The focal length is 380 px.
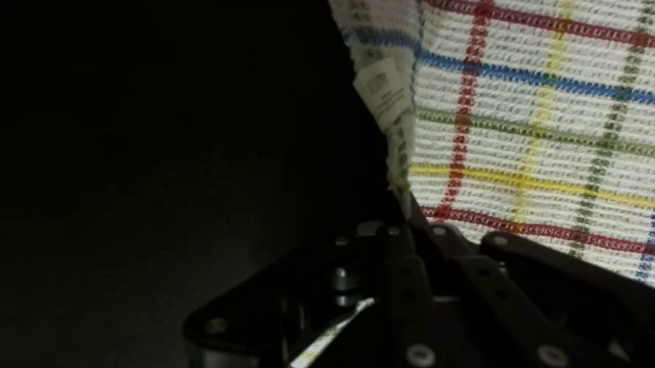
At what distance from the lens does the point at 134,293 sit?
0.749 ft

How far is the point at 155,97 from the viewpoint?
0.685 feet

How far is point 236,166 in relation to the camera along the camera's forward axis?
214 millimetres

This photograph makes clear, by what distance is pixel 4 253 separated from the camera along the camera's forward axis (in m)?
0.227

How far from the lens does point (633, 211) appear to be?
20.1 cm

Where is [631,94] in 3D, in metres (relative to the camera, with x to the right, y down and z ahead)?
(0.154, -0.046, 0.193)

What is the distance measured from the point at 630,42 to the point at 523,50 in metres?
0.057

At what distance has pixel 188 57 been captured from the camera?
20.5 cm

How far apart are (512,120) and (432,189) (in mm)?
52

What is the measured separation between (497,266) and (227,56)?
0.171 metres

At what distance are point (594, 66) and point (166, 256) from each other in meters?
0.255

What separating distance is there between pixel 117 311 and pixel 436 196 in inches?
7.98

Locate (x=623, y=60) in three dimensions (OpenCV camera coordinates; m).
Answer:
(0.149, -0.063, 0.191)

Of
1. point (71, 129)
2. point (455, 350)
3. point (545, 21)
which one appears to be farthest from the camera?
point (71, 129)

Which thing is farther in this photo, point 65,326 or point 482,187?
point 65,326

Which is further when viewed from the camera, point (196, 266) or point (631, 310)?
point (196, 266)

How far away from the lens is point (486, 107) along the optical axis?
188mm

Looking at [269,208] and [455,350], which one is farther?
[269,208]

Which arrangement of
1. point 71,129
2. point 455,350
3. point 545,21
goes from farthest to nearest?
point 71,129, point 545,21, point 455,350

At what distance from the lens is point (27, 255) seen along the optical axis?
22.6cm

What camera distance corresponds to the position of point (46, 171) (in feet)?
0.713

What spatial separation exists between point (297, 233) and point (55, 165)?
0.474 feet

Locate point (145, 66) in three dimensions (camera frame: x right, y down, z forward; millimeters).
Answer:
(-101, -65, 206)
